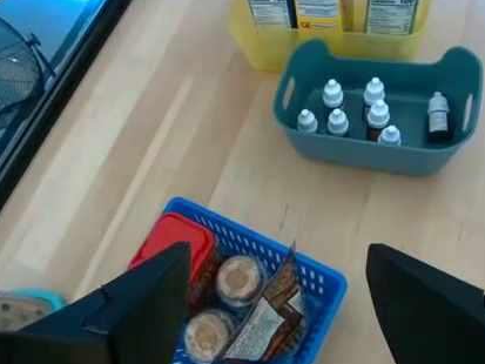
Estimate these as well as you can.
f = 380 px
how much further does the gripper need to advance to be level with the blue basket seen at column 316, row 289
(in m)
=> 0.140m
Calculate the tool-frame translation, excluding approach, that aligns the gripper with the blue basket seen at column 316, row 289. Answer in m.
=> right 0.043m, down 0.106m
